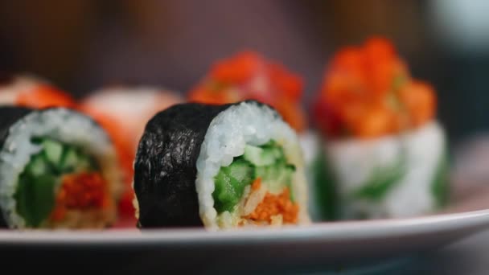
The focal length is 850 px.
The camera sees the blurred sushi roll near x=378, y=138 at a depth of 0.253 metres.
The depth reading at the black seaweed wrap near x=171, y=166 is 0.179 metres.
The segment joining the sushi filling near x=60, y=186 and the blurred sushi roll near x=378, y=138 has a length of 0.098 metres.
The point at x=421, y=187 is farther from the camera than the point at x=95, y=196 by 0.045 metres.
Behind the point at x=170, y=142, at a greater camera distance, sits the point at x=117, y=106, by 0.128 metres.
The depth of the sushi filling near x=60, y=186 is 0.205 metres.
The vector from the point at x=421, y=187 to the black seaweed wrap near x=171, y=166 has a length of 0.104 metres.
